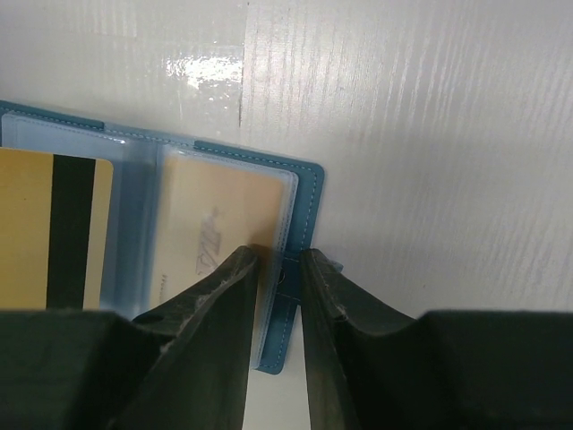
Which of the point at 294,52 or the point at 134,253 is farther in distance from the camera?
the point at 134,253

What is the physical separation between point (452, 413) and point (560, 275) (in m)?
0.152

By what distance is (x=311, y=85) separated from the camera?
14.2 cm

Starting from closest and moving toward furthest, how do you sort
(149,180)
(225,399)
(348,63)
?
(225,399)
(348,63)
(149,180)

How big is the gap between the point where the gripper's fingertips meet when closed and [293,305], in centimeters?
2.9

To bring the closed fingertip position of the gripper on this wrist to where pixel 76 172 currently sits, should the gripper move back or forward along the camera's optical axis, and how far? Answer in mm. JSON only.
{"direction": "back", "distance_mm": 22}

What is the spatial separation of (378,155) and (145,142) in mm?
102

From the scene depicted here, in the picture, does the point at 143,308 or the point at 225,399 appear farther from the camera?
the point at 143,308

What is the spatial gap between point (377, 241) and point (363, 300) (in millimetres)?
68

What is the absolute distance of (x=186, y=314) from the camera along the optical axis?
0.076 metres

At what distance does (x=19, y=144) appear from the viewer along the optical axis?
163mm

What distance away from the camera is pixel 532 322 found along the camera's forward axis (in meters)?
0.033

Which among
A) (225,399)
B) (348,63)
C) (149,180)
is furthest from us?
(149,180)

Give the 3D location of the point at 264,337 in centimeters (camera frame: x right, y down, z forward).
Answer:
(-0.9, 5.9, 16.6)

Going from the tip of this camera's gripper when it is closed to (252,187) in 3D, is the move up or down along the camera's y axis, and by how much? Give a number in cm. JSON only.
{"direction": "up", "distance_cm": 2.9}

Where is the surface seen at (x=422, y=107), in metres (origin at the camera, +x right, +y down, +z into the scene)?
(0.054, -0.041, 0.137)

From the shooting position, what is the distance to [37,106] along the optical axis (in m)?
0.163

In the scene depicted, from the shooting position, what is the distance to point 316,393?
0.094 metres

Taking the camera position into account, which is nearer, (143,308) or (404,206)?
(404,206)

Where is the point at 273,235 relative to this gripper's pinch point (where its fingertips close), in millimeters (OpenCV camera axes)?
(-2, -9, 6)

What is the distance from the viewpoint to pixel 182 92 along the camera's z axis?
0.151m

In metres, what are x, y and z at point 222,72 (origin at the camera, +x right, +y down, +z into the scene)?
(-0.026, -0.059, 0.146)

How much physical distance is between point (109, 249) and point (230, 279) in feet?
0.302

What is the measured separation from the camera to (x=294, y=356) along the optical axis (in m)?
0.170

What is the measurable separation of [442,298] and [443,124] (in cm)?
7.4

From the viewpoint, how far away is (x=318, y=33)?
138 mm

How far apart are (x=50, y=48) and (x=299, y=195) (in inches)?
5.11
